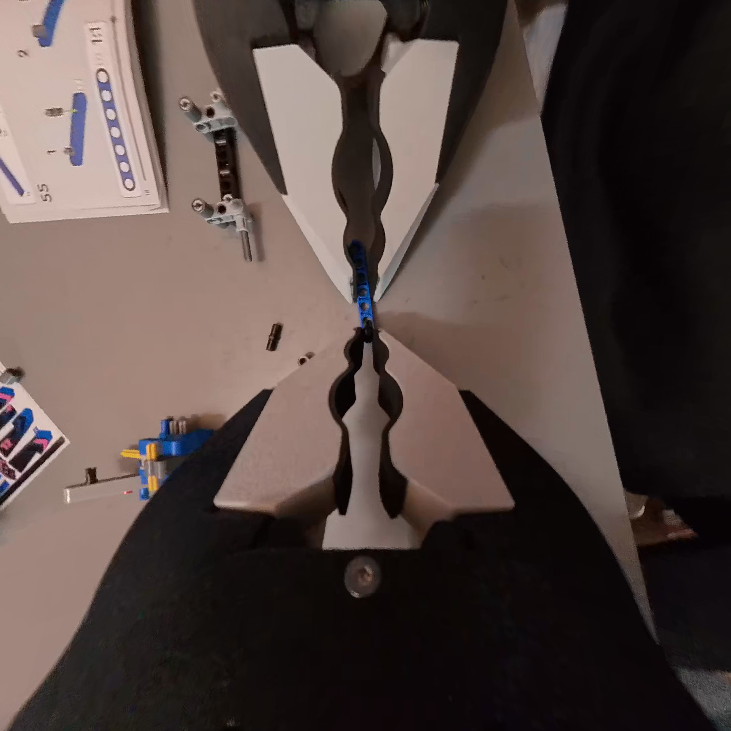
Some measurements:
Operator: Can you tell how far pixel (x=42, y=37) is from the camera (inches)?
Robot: 6.2 inches
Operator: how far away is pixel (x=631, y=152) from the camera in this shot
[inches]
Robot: 5.9 inches
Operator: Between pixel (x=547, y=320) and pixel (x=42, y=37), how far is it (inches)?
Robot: 11.9 inches
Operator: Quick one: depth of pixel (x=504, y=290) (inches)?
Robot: 6.6 inches
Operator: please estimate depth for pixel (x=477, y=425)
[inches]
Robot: 3.3 inches
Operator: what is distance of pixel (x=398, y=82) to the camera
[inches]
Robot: 4.0 inches
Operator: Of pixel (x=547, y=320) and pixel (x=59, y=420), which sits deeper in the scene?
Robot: pixel (x=59, y=420)
